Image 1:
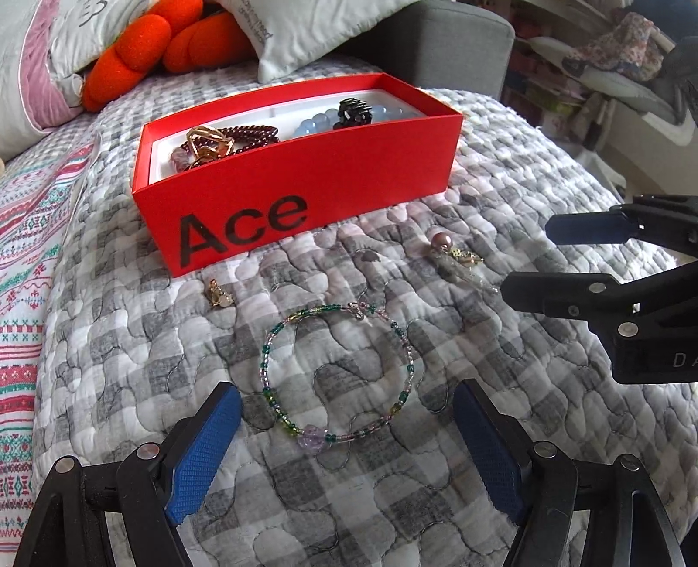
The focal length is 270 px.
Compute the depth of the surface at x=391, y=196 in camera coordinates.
18.8 cm.

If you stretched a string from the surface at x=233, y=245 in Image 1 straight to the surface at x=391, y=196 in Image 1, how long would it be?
9.7 cm.

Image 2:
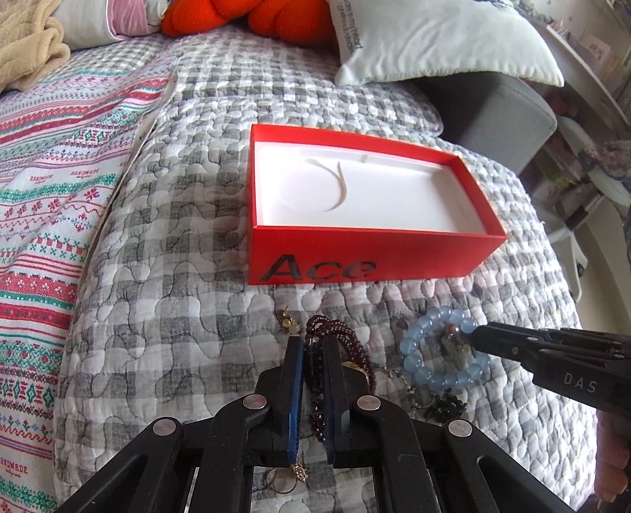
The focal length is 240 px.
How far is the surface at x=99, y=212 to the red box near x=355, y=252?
24.0 cm.

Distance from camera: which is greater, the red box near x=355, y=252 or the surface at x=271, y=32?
The surface at x=271, y=32.

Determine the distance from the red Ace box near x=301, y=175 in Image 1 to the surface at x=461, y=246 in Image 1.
9.6 cm.

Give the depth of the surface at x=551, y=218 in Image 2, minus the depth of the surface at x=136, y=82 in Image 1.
43.9 cm.

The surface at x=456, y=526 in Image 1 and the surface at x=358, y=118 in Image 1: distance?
20.7 cm.

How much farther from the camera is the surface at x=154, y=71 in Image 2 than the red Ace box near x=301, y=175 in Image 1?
17.9 cm.

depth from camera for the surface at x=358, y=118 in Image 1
17.1 cm.

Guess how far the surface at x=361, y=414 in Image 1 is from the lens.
11.7 cm.

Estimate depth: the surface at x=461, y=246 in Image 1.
17.4 cm.

